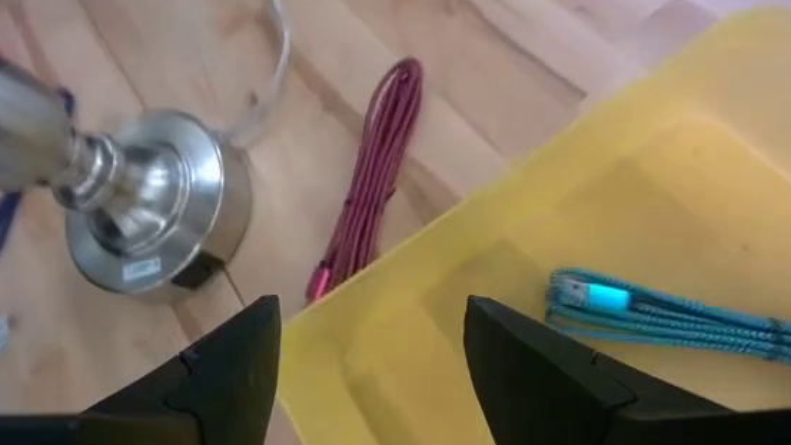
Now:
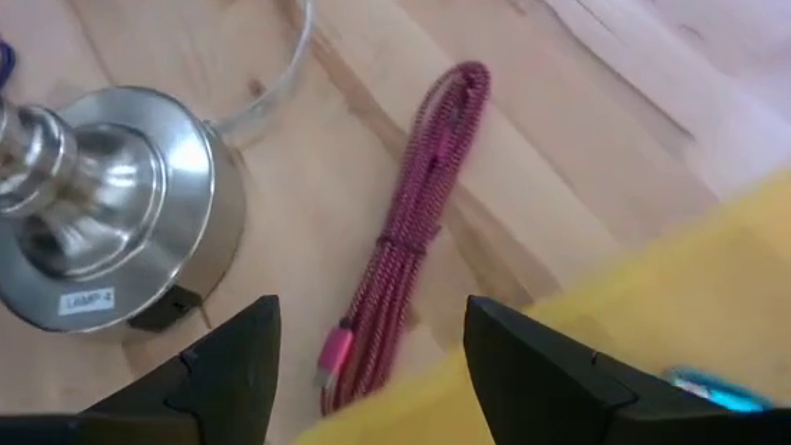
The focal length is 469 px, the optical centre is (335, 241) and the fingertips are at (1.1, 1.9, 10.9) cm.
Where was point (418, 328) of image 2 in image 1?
[377, 260]
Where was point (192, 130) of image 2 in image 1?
[206, 140]
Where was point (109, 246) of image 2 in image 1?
[152, 228]
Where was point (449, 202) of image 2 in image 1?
[401, 170]
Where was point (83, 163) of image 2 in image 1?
[130, 170]
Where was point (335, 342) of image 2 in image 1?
[316, 279]
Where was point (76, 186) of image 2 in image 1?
[126, 187]
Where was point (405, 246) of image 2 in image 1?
[366, 205]
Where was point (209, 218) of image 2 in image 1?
[221, 204]
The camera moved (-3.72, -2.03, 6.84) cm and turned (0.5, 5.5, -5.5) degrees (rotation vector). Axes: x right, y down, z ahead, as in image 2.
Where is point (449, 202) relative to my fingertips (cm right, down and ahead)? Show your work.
Match in image 1: (401, 170)
Lens distortion: small
With the camera's turn undone = (401, 170) rotated by (-0.5, -5.5, 5.5) degrees = (362, 179)
Shift in x = 362 - 449 = -87 px
Pixels from centre = 362 - 335 = 27 px
Depth = (focal length * move right - pixels from centre * move ahead) / shift = (469 * (-3.72) - 27 * 6.84) / (-87) = (-1744.68 - 184.68) / (-87) = -1929.36 / (-87) = 22.2 cm
Right of the camera = (x - centre x) * depth / focal length = (449 - 335) * 22.2 / 469 = 5.4 cm
Down from the camera = (y - centre y) * depth / focal length = (202 - 241) * 22.2 / 469 = -1.8 cm
From the fingertips = (right, down, depth) - fingertips = (5.4, -1.8, 22.2) - (1.1, 1.9, 10.9) = (4.3, -3.7, 11.3) cm
Between the fingers? no
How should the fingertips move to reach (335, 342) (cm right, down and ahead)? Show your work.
Match in image 1: (316, 279)
Lens distortion: small
With the camera's turn undone = (316, 279) rotated by (-0.5, -5.5, 5.5) degrees = (267, 279)
Shift in x = 267 - 335 = -68 px
Pixels from centre = 267 - 335 = -68 px
Depth = (focal length * move right - pixels from centre * move ahead) / shift = (469 * (-3.72) - (-68) * 6.84) / (-68) = (-1744.68 - (-465.12)) / (-68) = -1279.56 / (-68) = 18.8 cm
Right of the camera = (x - centre x) * depth / focal length = (335 - 335) * 18.8 / 469 = 0.0 cm
Down from the camera = (y - centre y) * depth / focal length = (342 - 241) * 18.8 / 469 = 4.0 cm
From the fingertips = (right, down, depth) - fingertips = (0.0, 4.0, 18.8) - (1.1, 1.9, 10.9) = (-1.1, 2.1, 7.9) cm
Between the fingers? no
